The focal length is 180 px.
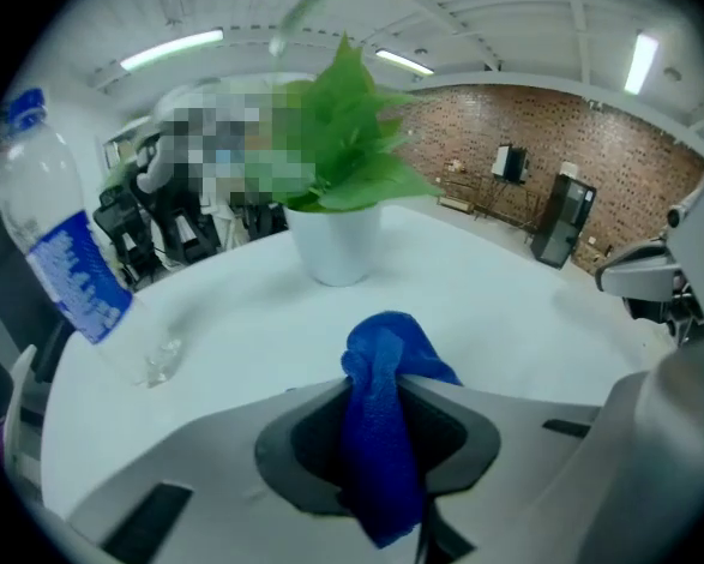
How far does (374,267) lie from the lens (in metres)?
0.226

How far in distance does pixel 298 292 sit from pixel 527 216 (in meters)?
3.999

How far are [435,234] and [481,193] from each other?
12.497 ft

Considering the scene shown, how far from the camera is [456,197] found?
321.1cm

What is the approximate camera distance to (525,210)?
2284mm

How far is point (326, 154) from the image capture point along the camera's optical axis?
12.5cm

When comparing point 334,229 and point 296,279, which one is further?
point 296,279

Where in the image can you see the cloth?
(387,354)

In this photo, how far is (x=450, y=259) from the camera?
0.769 feet

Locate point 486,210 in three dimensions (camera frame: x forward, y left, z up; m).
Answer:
(2.850, -2.596, 1.413)

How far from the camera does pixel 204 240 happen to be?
3.360 feet

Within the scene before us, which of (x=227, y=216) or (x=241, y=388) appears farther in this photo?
(x=227, y=216)

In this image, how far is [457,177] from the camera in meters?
3.034

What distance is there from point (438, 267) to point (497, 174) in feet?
10.058

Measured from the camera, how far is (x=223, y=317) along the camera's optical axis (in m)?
0.169

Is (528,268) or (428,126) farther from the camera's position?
(428,126)

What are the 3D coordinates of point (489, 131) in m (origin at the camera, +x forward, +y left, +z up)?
(2.181, -2.468, 2.809)

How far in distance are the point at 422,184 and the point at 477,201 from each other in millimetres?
4038
